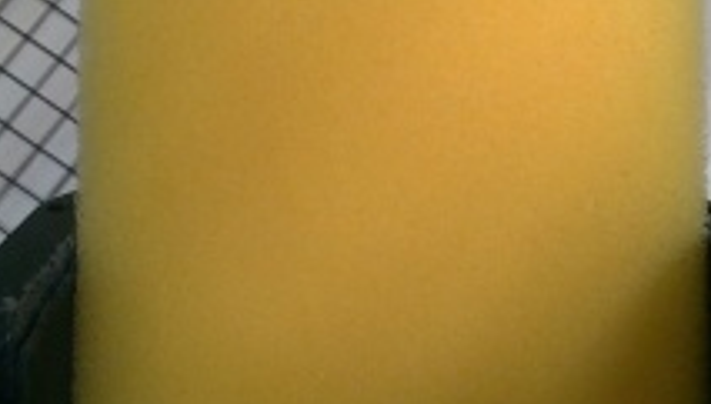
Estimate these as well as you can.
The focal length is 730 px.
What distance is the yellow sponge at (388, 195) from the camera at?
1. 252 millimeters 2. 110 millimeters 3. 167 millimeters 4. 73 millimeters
4
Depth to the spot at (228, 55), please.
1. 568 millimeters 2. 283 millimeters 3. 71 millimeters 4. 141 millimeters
3
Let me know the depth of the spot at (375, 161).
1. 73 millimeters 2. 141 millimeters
1
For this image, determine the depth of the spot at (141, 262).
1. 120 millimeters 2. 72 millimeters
2
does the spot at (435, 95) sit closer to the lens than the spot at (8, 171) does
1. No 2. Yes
2
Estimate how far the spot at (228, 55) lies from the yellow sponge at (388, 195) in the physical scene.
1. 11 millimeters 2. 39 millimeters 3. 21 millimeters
3
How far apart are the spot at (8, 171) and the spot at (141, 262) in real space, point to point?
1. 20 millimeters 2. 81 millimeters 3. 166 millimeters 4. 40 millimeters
3
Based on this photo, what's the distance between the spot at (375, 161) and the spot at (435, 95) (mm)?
9 millimeters
